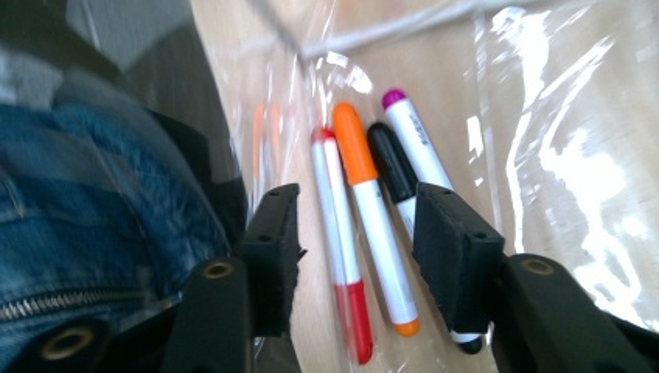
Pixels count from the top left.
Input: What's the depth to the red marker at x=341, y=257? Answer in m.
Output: About 0.192 m from the camera.
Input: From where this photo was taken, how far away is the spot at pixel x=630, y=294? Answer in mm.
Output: 176 mm.
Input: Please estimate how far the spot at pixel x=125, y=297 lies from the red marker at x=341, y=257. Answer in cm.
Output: Close to 13.4 cm.
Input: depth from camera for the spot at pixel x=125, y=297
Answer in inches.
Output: It's about 8.0 in away.
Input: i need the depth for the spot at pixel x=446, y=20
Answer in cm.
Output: That's 19.1 cm.
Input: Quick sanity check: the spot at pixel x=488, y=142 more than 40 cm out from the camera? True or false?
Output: False.
